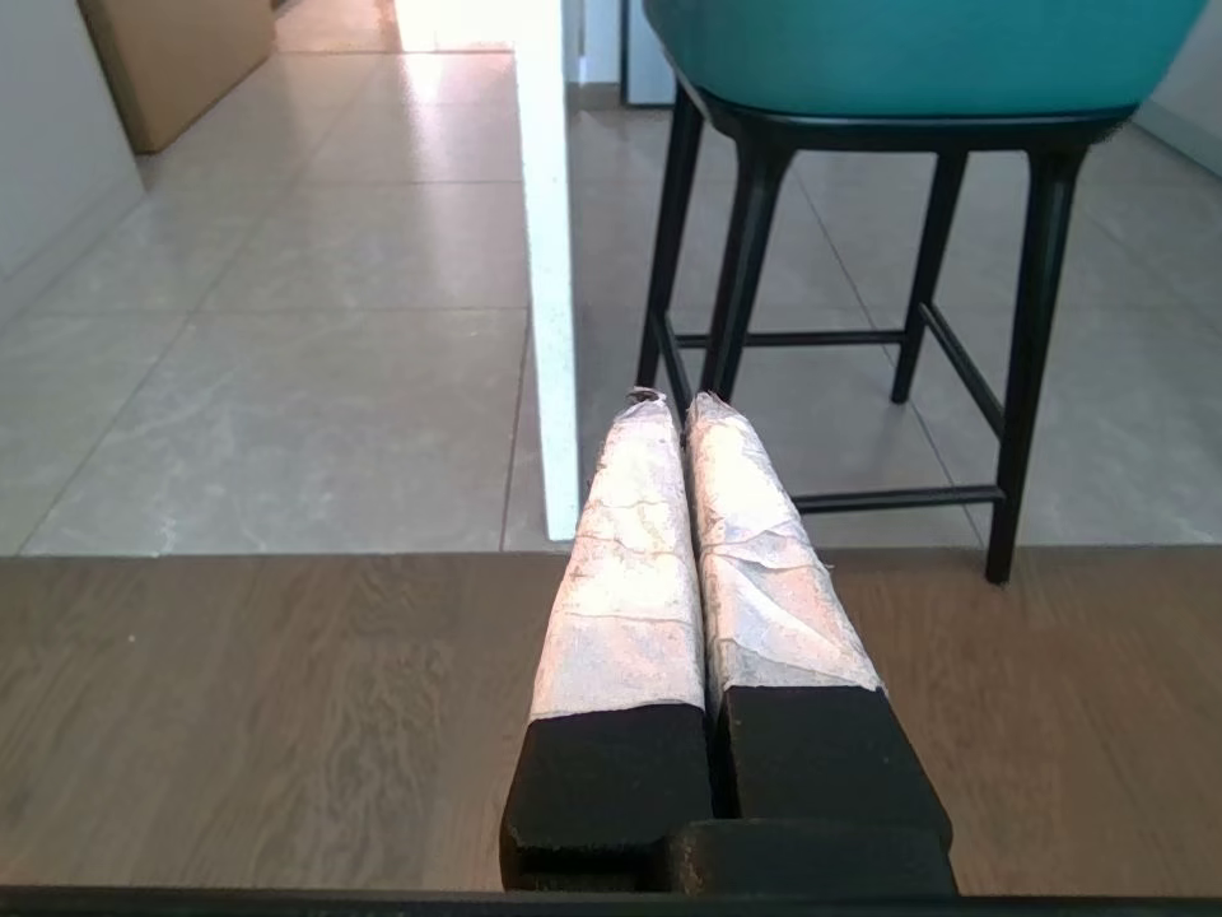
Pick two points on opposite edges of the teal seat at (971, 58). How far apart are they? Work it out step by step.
Actual size ≈ 38.3 cm
Opposite edges: (671, 58), (1172, 58)
Size in pixels = 1172 - 671 = 501 px
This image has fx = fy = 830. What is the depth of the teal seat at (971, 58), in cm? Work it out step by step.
Depth = focal length * actual size / size in pixels = 830 * 38.3 / 501 = 63.5 cm
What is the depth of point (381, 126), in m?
2.291
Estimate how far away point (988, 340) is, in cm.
144.0
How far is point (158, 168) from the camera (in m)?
2.066
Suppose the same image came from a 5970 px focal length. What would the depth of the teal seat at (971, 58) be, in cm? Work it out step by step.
Depth = focal length * actual size / size in pixels = 5970 * 38.3 / 501 = 456.4 cm
